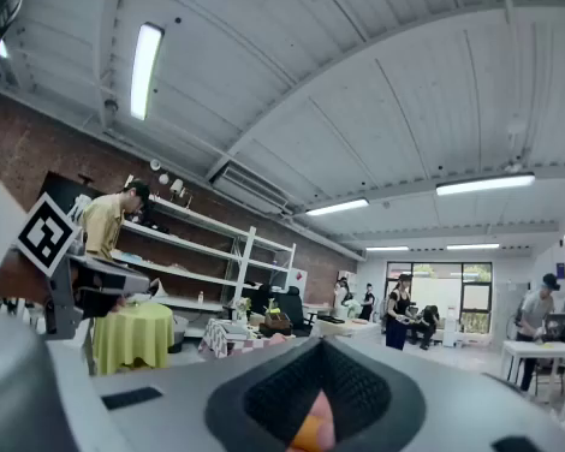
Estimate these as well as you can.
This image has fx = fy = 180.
**Question:** Which is further off, the spot at (390, 275) or the spot at (451, 304)? Use a full sentence.
**Answer:** When the spot at (390, 275) and the spot at (451, 304) are compared by camera distance, the farther is the spot at (390, 275).

**Question:** Using depth, how far is the spot at (390, 275) from the spot at (191, 259)? Use a full sentence.
**Answer:** The distance of the spot at (390, 275) from the spot at (191, 259) is about 5.32 metres.

**Question:** What distance separates the spot at (293, 207) from the camera? Use a full sentence.
**Answer:** Looking through the camera, the spot at (293, 207) is about 4.00 metres away.

**Question:** the depth at the spot at (285, 219)? Use a full sentence.
**Answer:** Relative to the camera, the spot at (285, 219) sits at a depth of 3.95 metres.

**Question:** Is the spot at (314, 142) or the spot at (191, 259) the nearer one? Use a full sentence.
**Answer:** Of the spot at (314, 142) and the spot at (191, 259), the shallower in depth is the spot at (314, 142).

